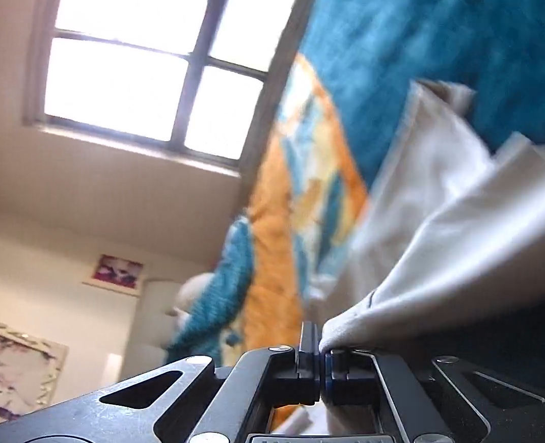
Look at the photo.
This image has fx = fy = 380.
Prompt: hey which is further back, the spot at <51, 100> or the spot at <223, 348>
Answer in a sentence.
Response: Of the pair the spot at <51, 100> and the spot at <223, 348>, the one farther out is the spot at <51, 100>.

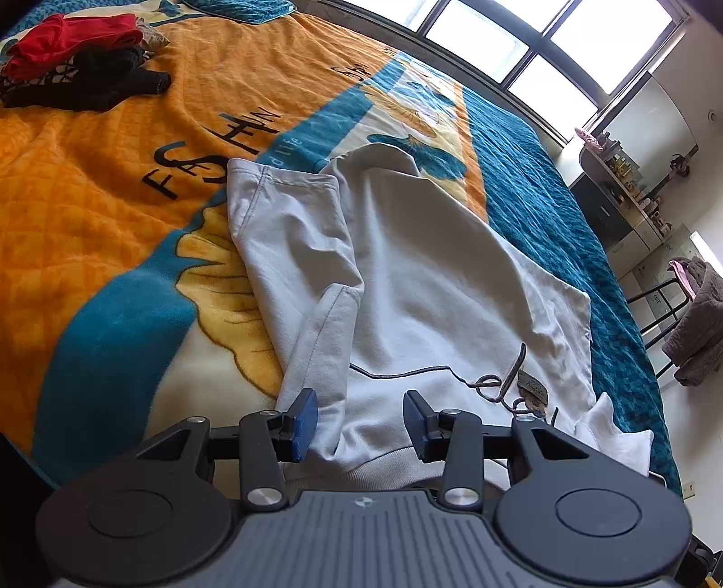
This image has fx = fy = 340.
Prompt: hey which is further back, the spot at <180, 124> or the spot at <334, 309>
Answer in a sentence.
Response: Of the pair the spot at <180, 124> and the spot at <334, 309>, the one farther out is the spot at <180, 124>.

